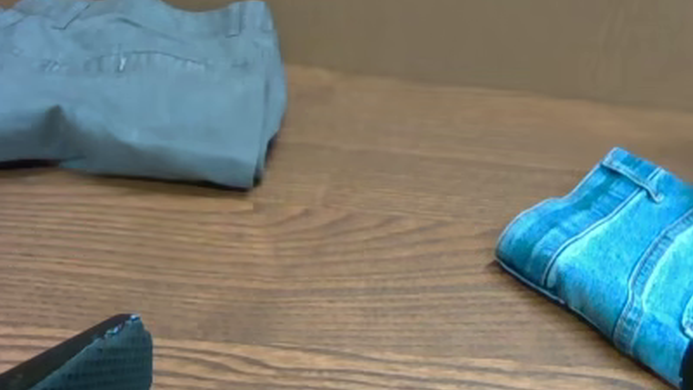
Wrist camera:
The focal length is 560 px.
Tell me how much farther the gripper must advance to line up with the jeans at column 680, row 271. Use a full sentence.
The remaining forward travel before the fingers are even with the jeans at column 680, row 271 is 8.2 in.
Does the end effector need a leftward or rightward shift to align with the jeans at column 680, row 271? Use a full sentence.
In this image, the jeans at column 680, row 271 sit on the gripper's right.
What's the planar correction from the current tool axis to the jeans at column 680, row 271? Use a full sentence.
To center the jeans at column 680, row 271 on the tool axis, the gripper moves 6.3 in right and 5.9 in down.
